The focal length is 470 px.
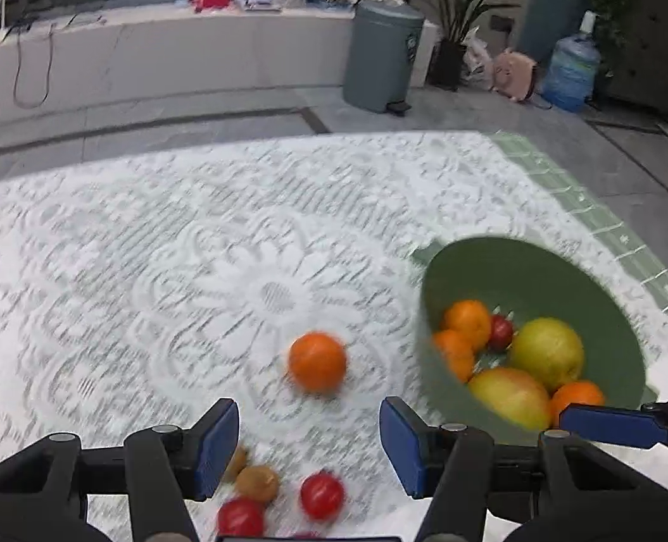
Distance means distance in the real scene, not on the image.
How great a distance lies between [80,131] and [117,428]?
1.38m

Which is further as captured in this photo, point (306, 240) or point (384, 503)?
point (306, 240)

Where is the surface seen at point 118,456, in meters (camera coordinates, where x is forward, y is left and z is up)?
(0.090, 0.047, -0.040)

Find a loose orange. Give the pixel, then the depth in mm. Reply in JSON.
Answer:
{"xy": [317, 362], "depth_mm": 323}

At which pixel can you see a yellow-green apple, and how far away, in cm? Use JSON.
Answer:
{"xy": [548, 353], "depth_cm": 33.7}

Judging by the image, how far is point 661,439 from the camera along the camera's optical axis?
166 millimetres

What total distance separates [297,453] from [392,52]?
5.169ft

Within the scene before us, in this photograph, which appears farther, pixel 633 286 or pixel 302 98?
pixel 302 98

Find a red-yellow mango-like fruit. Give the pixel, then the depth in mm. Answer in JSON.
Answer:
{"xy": [510, 396], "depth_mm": 302}

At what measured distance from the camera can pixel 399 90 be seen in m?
1.70

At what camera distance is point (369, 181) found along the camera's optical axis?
1.867 feet

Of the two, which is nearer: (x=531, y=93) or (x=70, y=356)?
(x=70, y=356)

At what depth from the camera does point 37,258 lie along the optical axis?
0.39 m

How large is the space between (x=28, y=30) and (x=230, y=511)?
1734 mm

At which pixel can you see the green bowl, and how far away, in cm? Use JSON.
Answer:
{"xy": [610, 304], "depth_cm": 36.0}

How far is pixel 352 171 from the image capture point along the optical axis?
57.9 cm

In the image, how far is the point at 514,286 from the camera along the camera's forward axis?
1.346ft

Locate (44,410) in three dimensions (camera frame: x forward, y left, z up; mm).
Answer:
(287, 211, -100)

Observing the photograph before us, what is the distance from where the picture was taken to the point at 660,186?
1849mm

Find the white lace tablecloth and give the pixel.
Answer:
[53,285]

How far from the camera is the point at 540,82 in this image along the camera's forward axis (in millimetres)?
2341

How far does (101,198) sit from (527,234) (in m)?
0.50
